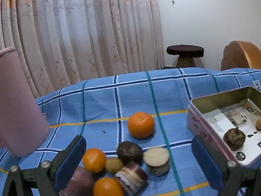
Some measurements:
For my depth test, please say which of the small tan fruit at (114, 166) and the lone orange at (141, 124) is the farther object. The lone orange.
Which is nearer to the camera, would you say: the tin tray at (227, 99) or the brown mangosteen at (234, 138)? The brown mangosteen.
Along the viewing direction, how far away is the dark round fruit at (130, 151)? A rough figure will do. ~17 cm.
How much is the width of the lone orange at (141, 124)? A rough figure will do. ~5 cm.
